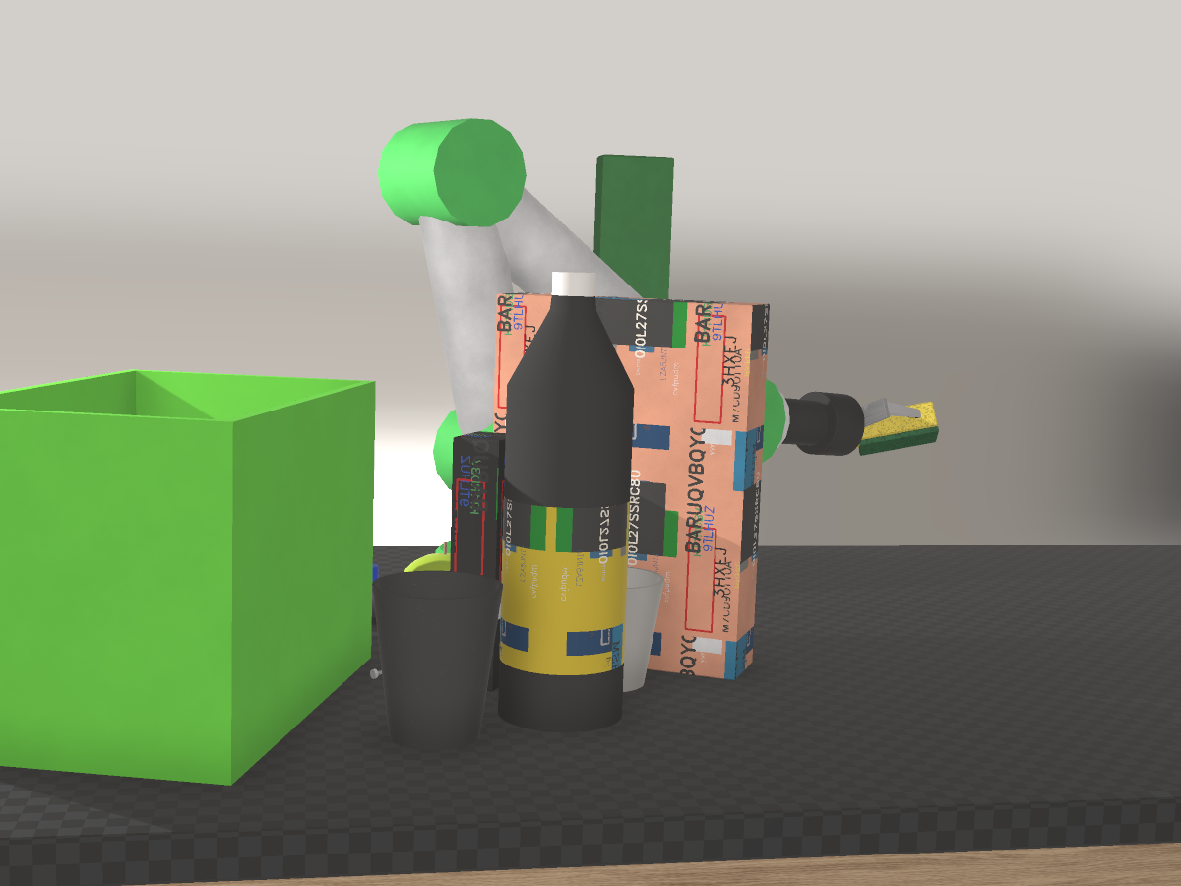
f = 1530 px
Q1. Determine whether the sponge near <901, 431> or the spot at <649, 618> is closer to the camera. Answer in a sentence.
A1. That's the spot at <649, 618>.

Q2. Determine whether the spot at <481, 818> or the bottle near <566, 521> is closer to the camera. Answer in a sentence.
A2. That's the spot at <481, 818>.

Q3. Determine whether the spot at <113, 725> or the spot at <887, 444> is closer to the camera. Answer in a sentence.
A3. That's the spot at <113, 725>.

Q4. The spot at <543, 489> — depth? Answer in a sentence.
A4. Its depth is about 102.7 cm.

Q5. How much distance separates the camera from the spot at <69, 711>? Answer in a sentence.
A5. Its depth is about 93.2 cm.

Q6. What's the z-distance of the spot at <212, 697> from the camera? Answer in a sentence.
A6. The spot at <212, 697> sits about 91.7 cm away.

